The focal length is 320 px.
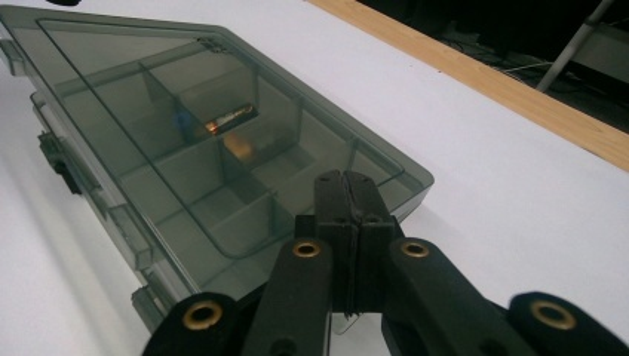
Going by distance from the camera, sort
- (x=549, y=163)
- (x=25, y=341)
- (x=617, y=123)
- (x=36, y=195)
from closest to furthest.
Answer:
(x=25, y=341) < (x=36, y=195) < (x=549, y=163) < (x=617, y=123)

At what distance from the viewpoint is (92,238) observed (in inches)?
7.05

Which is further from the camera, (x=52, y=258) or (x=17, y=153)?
(x=17, y=153)

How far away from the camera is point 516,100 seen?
34.5cm

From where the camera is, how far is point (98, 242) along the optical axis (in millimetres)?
178

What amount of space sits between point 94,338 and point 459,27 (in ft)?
7.280

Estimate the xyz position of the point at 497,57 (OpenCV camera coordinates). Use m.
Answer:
(1.018, -0.673, 1.764)

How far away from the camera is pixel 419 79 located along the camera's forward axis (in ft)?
1.028

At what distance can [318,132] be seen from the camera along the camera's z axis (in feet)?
0.698

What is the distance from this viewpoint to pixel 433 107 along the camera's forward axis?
0.940ft

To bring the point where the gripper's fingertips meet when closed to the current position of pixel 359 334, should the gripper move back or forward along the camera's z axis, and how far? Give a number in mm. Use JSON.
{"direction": "forward", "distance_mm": 48}

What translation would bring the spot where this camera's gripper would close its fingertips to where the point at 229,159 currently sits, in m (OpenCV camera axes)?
(-0.058, -0.020, 0.076)

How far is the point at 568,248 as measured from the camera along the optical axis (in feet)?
0.675

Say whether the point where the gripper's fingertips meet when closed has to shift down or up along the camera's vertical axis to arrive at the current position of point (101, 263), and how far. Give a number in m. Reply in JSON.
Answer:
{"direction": "down", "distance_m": 0.037}

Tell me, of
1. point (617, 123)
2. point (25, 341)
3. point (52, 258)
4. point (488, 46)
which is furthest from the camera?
point (488, 46)

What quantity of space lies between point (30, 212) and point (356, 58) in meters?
0.290

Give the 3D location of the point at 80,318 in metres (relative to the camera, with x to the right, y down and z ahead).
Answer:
(-0.111, 0.067, 0.153)

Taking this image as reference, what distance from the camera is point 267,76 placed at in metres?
0.227

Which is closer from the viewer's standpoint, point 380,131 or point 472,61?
point 380,131

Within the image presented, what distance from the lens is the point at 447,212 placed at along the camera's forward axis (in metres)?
0.214

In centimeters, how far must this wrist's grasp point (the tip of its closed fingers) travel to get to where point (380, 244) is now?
3.6

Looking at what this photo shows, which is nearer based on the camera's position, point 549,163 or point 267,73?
point 267,73

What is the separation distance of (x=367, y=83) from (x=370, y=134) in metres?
0.125

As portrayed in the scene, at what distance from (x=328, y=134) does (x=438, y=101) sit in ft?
0.464

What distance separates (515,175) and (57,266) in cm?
30.1

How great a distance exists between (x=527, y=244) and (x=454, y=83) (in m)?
0.174

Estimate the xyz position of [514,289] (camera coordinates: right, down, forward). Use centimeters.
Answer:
(11.6, 6.4, 18.4)
